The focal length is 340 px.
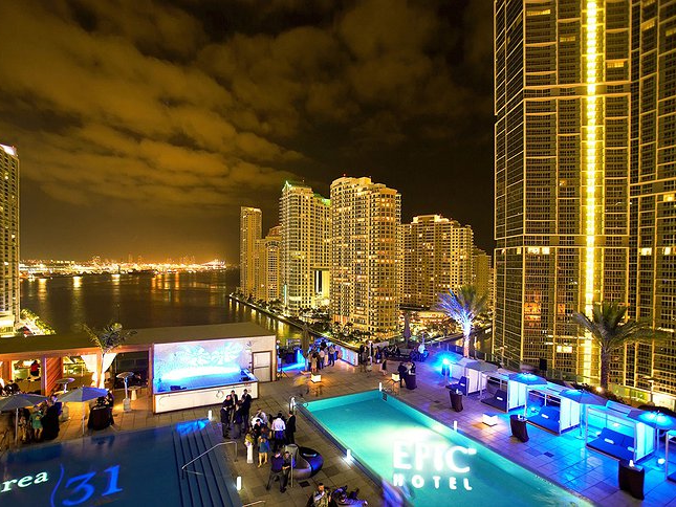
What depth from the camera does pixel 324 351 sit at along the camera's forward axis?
65.1 ft

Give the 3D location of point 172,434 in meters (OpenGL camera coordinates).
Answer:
(-5.61, -6.13, -11.38)

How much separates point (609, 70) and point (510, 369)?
48736 mm

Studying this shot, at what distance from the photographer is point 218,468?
9.21 meters

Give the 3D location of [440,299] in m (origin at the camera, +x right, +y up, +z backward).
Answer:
(6.83, -3.04, -22.46)

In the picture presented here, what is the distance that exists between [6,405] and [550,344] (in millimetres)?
56471

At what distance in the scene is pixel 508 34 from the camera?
51253 mm

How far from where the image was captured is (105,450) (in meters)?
10.3

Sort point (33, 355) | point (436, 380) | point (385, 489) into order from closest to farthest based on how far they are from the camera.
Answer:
point (385, 489)
point (33, 355)
point (436, 380)

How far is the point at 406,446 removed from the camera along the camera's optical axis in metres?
11.4

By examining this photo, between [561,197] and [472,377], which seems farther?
[561,197]

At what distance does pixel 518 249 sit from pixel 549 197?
326 inches

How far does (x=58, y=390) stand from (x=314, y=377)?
11.0 meters

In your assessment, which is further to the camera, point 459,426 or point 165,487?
point 459,426

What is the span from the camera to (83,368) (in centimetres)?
2101

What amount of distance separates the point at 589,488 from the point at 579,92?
176ft

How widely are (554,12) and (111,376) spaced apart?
6516 cm

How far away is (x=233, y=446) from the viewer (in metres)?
10.4

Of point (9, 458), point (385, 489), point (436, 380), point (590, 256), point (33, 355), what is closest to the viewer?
point (385, 489)

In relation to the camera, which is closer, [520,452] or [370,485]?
[370,485]

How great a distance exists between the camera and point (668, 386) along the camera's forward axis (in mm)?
36674

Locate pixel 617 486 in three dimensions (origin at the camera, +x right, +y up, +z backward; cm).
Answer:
(697, -582, -845)

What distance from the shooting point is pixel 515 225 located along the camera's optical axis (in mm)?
50270
